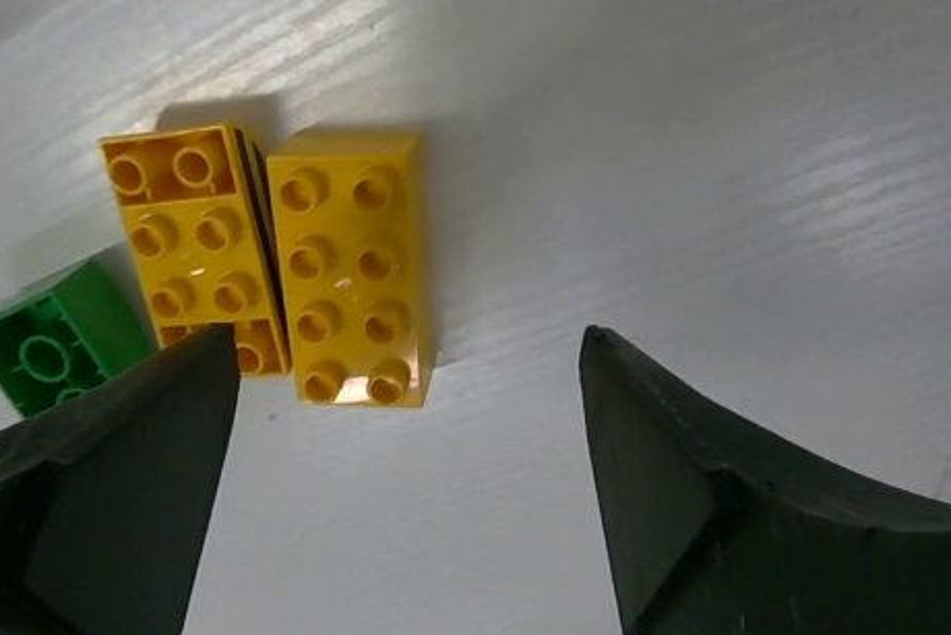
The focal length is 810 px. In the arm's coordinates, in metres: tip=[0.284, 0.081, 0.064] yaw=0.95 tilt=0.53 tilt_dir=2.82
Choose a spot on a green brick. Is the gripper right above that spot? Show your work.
Green brick: pixel (48, 342)
Spot straight below the gripper: (453, 241)
Gap right in the image ≈ -0.099 m
Gap up in the image ≈ -0.024 m
Image right, in the arm's axes = (cos(yaw), sin(yaw)) = (cos(0.95), sin(0.95)) = (0.582, 0.813)
Image up, in the arm's axes = (-sin(yaw), cos(yaw)) = (-0.813, 0.582)
Move = gap right · image right + gap up · image up = -0.099 · (0.582, 0.813) + (-0.024) · (-0.813, 0.582) = (-0.038, -0.094) m
New position = tip + move = (0.284, 0.081) + (-0.038, -0.094) = (0.246, -0.013) m
Length of the move = √((-0.038)² + (-0.094)²) = 0.101 m
Lined up (within 0.02 m)? 0.101 ≥ 0.02, so no
